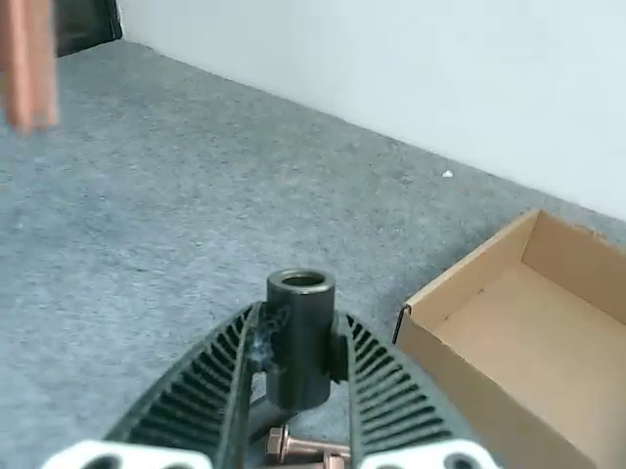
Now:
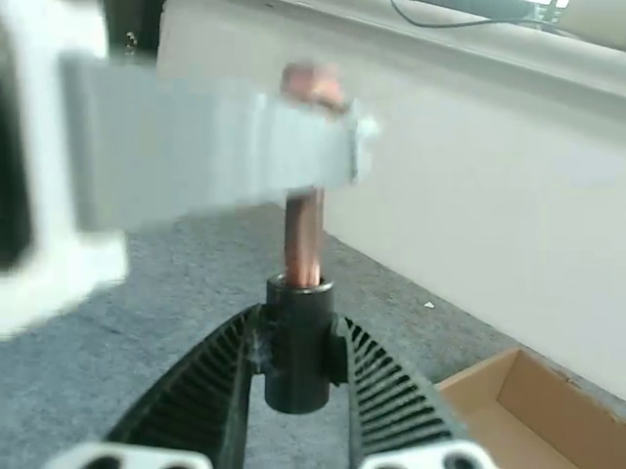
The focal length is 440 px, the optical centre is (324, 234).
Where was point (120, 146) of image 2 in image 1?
out of view
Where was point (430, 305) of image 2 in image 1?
[449, 174]
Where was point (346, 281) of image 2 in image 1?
[356, 168]
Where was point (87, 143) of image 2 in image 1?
out of view
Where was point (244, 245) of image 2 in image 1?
[246, 151]
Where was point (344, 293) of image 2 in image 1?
[355, 181]
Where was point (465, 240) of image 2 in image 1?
[478, 96]
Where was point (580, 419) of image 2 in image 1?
[607, 269]
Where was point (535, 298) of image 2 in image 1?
[560, 145]
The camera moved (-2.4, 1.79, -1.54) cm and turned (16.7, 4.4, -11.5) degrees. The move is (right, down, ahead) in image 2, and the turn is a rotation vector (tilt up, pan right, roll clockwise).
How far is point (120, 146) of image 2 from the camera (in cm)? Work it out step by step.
Match in image 1: out of view, so can't triangulate
Estimated depth ≈ 5.5 cm
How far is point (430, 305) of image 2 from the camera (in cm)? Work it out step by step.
Match in image 1: (449, 174)
Lens distortion: small
Corrected for the turn = (449, 174) rotated by (-16.7, -4.4, 11.5) degrees = (411, 325)
Disparity in y = 325 - 305 = 20 px
Pixels from centre = 325 - 234 = 91 px
Depth = (focal length * move down - pixels from centre * move ahead) / disparity = (440 * 1.79 - 91 * (-1.54)) / 20 = (787.6 - (-140.14)) / 20 = 927.74 / 20 = 46.4 cm
